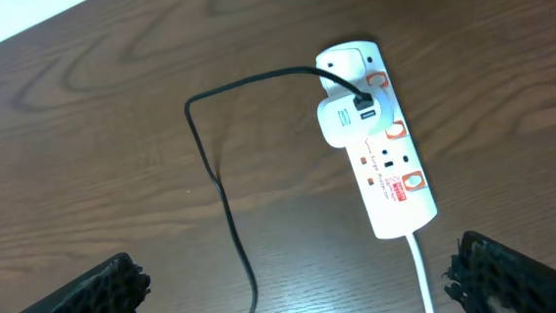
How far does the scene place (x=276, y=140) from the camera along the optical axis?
0.372 meters

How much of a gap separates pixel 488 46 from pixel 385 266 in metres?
0.252

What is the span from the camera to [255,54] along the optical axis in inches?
15.03

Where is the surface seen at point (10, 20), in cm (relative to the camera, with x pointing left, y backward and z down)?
(38.8, -46.5, -19.8)

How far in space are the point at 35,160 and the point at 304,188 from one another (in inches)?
15.42

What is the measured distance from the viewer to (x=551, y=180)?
0.300m

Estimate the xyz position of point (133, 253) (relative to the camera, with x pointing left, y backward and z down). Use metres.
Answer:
(0.187, -0.416, 0.126)

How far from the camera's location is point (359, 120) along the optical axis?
0.293 metres

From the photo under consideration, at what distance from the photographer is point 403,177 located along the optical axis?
311mm

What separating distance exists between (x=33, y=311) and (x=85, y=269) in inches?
17.44

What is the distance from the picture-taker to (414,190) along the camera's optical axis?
1.010 feet

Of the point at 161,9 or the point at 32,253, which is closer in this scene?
the point at 161,9

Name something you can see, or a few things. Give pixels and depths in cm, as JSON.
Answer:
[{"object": "power strip", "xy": [392, 174], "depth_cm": 31.3}]

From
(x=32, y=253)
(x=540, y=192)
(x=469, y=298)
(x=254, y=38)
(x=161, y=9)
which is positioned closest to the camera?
(x=469, y=298)

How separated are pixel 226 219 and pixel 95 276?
0.313 meters

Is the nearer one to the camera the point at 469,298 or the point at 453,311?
the point at 469,298

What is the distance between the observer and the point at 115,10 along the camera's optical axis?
0.437 metres

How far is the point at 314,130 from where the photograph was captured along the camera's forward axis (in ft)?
1.183
